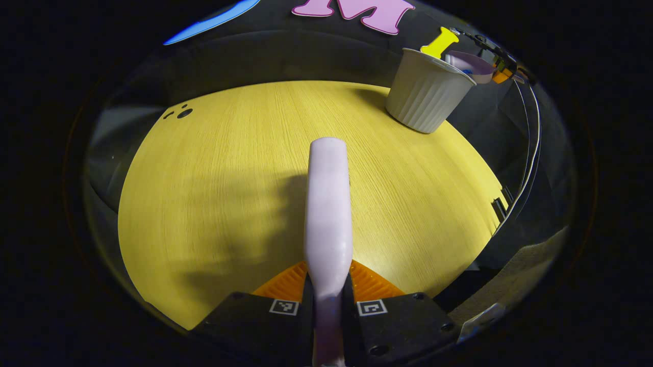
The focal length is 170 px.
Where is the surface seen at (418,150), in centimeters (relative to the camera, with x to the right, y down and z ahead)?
(20.4, -9.2, 31.1)

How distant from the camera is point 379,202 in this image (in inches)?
8.86

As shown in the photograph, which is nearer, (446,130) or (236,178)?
(236,178)

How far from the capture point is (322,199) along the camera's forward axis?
0.118 m

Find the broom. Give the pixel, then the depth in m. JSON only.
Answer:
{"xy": [328, 204], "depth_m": 0.115}

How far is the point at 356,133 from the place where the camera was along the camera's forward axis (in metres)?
0.300

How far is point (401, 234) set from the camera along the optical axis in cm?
20.3

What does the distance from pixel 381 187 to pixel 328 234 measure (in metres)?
0.162

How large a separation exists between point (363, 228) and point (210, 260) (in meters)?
0.203

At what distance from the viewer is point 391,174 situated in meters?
0.257

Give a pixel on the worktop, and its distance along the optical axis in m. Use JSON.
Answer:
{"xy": [229, 178], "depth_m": 0.206}

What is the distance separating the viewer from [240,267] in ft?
0.488

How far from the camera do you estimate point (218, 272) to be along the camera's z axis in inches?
5.44

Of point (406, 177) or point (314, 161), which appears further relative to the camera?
point (406, 177)

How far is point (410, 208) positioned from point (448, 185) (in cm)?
13.7

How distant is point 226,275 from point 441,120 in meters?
0.549

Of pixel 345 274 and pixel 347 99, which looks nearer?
pixel 345 274

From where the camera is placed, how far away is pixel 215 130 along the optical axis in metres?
0.253

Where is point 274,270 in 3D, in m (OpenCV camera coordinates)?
(-0.059, 0.107, 0.156)
